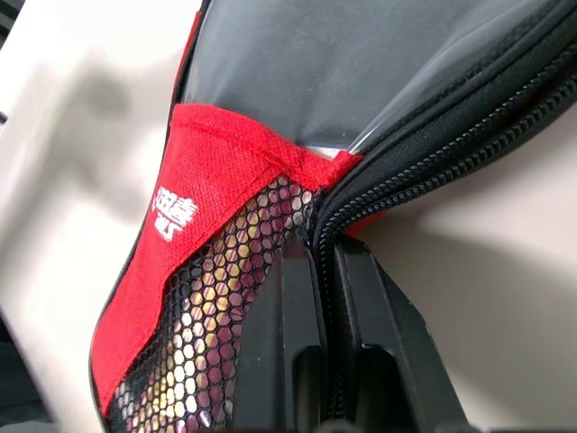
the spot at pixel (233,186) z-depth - 4.1 inches
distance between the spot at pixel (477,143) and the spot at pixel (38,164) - 13.5 inches
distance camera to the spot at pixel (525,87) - 2.5 inches
